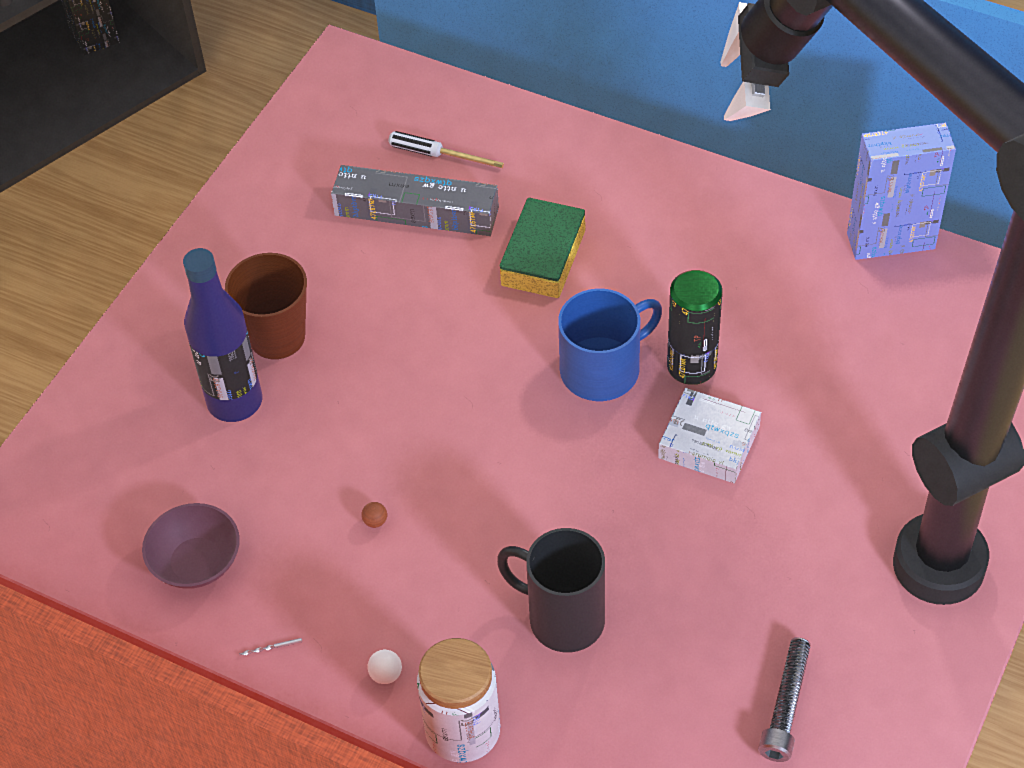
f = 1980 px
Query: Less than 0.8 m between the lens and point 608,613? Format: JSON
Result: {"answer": false}
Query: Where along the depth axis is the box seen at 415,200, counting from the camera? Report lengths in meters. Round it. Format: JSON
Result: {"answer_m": 2.2}
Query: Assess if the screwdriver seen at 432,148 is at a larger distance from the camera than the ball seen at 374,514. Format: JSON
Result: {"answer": true}
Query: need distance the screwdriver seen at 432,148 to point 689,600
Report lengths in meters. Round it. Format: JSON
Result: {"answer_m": 0.7}
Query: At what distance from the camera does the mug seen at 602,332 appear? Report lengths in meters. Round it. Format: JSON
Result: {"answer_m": 2.1}
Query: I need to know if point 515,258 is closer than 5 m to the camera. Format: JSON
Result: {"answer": true}
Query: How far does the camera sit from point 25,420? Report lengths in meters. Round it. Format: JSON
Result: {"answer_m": 2.1}
